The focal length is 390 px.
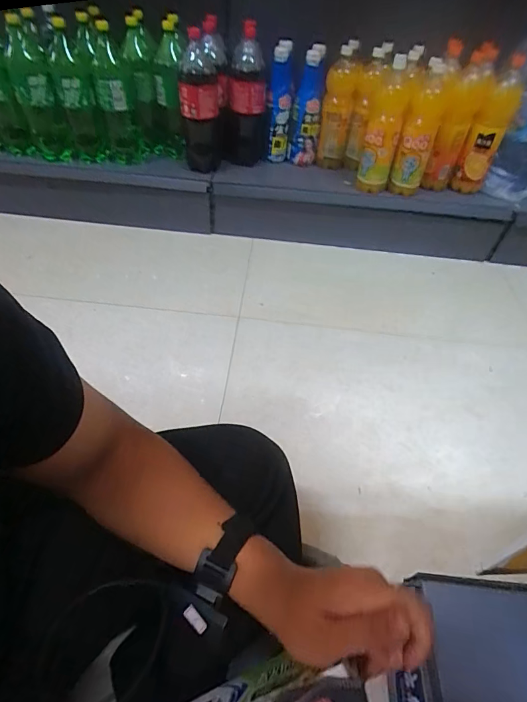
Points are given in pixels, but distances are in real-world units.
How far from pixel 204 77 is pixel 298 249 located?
19.56 inches

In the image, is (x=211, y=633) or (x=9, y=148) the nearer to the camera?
(x=211, y=633)

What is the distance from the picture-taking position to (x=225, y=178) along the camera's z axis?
1072 millimetres

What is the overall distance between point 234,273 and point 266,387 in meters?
0.433

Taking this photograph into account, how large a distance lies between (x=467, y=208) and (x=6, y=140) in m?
1.302

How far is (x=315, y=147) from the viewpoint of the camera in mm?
1116

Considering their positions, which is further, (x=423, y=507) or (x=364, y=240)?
(x=364, y=240)

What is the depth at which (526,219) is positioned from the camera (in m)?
1.140

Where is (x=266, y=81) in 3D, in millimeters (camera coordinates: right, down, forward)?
(7, -674, 965)

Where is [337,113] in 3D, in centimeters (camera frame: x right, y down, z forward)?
(18.8, -60.3, 98.2)

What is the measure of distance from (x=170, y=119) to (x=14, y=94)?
387 mm

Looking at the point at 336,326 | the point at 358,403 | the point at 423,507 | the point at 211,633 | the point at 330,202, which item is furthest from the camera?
the point at 330,202

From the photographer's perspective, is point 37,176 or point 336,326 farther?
point 37,176

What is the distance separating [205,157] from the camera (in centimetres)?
106.1

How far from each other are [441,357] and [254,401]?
475 mm

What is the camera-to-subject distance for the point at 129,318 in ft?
3.167

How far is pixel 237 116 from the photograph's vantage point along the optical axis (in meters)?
1.054

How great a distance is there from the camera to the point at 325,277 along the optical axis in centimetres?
113.1

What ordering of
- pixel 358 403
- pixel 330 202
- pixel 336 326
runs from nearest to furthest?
pixel 358 403
pixel 336 326
pixel 330 202

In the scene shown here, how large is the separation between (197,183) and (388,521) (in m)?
0.962

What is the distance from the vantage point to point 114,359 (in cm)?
87.2

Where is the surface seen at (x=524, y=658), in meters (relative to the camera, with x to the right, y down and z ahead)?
(0.287, 0.339, 0.426)

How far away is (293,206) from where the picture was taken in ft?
3.629
